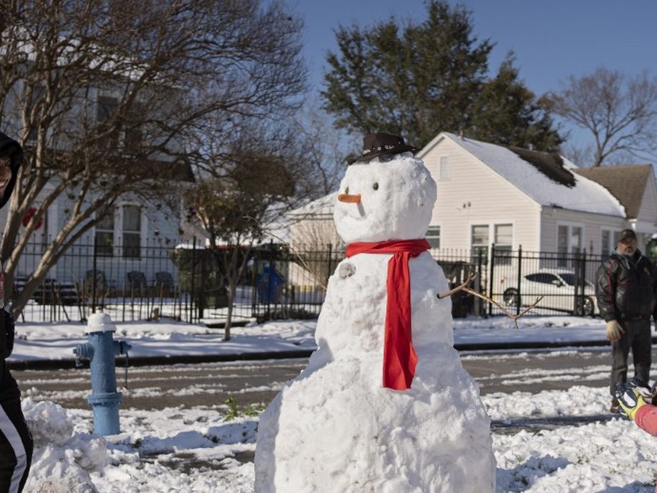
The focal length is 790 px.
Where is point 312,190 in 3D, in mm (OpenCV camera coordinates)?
(-421, -1454, 20735)

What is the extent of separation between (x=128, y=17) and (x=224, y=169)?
3.02 m

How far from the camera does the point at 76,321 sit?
1681 centimetres

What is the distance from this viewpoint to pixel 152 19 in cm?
1083

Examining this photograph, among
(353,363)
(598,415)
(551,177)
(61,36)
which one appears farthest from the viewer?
(551,177)

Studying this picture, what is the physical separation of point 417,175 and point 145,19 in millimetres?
8107

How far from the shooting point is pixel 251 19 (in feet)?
39.3

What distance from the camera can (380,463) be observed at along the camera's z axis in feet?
10.5

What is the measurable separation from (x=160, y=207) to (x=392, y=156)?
33.1ft

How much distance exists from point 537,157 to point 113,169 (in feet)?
81.4

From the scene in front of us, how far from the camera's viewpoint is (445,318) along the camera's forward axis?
3572mm

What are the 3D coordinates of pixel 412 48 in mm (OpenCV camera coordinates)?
(4309, -10090, 40401)

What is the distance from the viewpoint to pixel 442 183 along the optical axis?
30.7 m

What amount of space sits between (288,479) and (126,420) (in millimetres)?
4192

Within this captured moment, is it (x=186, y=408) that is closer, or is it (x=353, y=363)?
(x=353, y=363)

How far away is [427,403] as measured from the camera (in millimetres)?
3305

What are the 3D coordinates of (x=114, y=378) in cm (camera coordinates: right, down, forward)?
(-168, 103, 629)

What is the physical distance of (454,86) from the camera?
39.4 metres

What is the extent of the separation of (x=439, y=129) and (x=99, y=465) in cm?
3615

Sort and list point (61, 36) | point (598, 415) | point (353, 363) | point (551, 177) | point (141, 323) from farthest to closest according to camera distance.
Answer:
point (551, 177), point (141, 323), point (61, 36), point (598, 415), point (353, 363)

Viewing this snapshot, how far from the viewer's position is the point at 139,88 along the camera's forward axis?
11.5 m

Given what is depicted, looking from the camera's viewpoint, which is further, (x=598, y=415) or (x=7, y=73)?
(x=7, y=73)

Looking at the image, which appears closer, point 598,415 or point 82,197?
point 598,415
